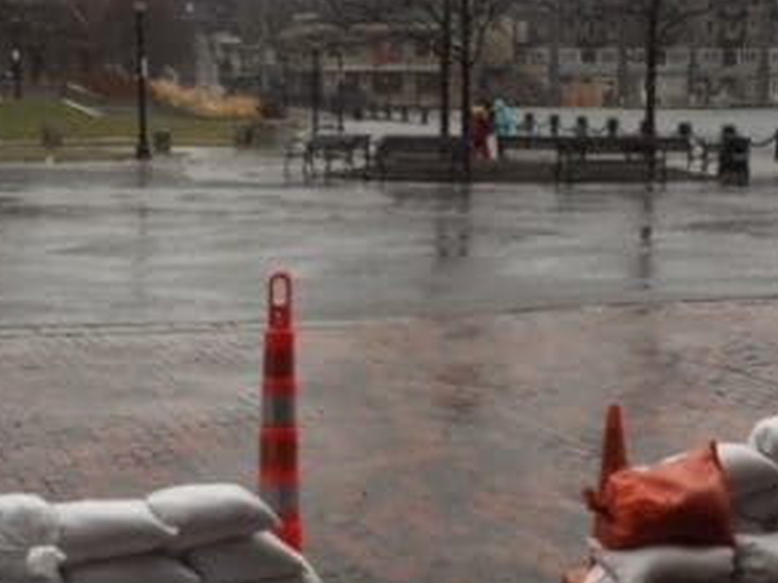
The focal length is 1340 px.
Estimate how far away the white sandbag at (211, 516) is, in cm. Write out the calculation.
Edges: (145, 498), (276, 523)
Real size ≈ 36.5 cm
Size in the image = √((276 − 145)² + (523 − 498)²) = 133 px
Distance = focal length × real size / size in the image = 1340 × 36.5 / 133 = 367.7 cm
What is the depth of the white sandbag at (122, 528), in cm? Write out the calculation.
Edges: (58, 543), (175, 529)
Real size ≈ 31.0 cm
Size in the image = √((175 − 58)² + (543 − 529)²) = 118 px
Distance = focal length × real size / size in the image = 1340 × 31.0 / 118 = 352.0 cm
